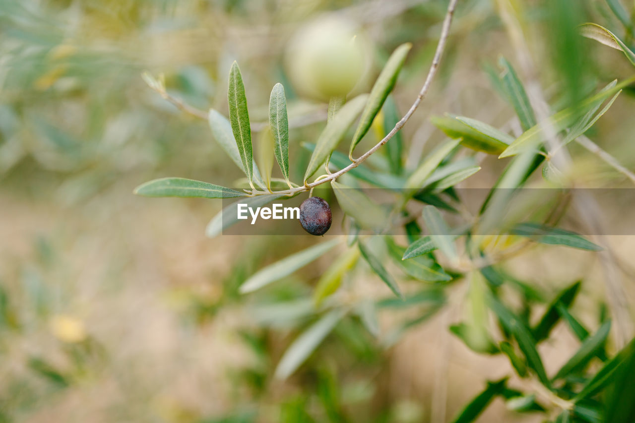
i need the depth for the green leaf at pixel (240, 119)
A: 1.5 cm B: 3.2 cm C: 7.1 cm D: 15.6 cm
D
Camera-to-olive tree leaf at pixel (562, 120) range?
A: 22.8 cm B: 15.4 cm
B
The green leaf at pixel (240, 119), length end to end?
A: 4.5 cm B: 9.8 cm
A
